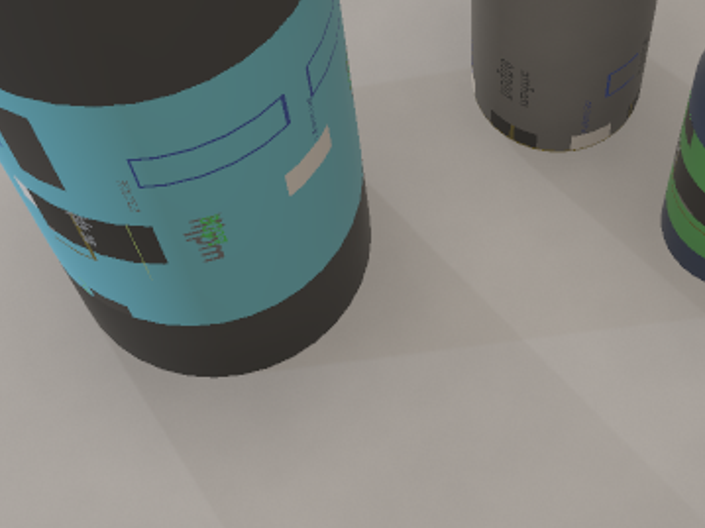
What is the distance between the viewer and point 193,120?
322 mm

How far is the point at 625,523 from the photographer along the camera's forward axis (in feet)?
1.39

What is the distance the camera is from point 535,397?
44.2cm

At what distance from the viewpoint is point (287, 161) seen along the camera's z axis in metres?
0.36

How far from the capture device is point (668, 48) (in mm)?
486

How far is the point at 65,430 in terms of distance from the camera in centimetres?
44.8

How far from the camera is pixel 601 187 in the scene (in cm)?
46.8

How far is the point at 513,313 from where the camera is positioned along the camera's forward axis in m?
0.45

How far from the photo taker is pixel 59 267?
18.48 inches
